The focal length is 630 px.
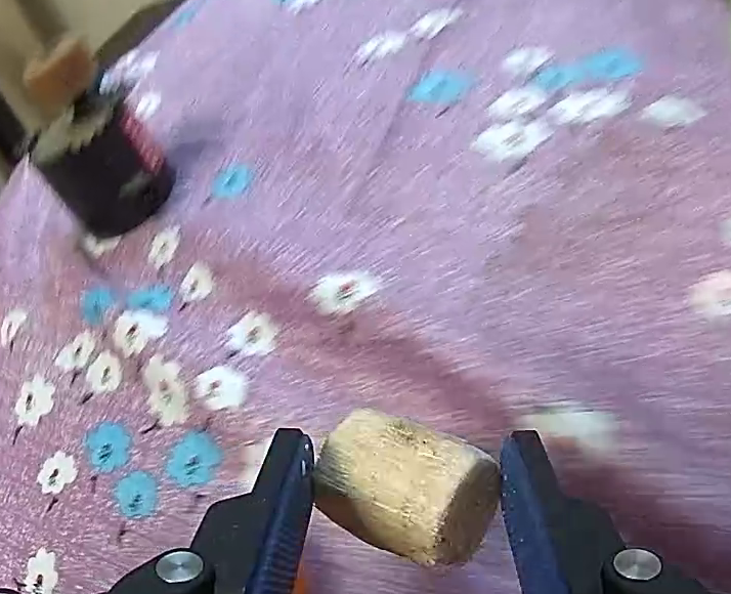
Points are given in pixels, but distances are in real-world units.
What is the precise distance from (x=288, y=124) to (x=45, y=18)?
1.94 meters

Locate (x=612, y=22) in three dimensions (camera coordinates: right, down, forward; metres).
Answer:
(0.120, -0.135, 0.270)

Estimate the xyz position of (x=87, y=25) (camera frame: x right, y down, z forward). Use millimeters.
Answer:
(-874, -834, 1694)

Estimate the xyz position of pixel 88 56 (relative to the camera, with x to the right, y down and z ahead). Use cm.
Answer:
(-13.0, -11.0, 25.7)

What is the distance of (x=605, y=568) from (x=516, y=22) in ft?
0.94

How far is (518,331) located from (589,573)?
0.11 metres

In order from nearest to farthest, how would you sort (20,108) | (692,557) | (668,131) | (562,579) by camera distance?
(562,579), (692,557), (668,131), (20,108)

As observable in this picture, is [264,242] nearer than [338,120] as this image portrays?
Yes

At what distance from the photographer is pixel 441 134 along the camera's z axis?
25.6 cm

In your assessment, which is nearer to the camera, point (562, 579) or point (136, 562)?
point (562, 579)

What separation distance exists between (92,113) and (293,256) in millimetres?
133

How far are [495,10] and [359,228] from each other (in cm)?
16.6

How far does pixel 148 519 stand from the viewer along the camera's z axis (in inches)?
7.36

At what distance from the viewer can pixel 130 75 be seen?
0.41 m

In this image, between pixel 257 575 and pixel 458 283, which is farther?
pixel 458 283

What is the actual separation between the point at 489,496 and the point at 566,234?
11.0 cm

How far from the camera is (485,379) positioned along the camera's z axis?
158 mm

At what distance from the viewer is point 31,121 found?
5.418 feet

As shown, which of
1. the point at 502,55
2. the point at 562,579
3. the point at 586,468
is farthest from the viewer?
the point at 502,55

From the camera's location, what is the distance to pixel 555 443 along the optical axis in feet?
0.47

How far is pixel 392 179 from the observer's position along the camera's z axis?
24.7 cm

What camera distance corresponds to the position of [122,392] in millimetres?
226

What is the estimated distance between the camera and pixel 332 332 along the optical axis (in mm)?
195
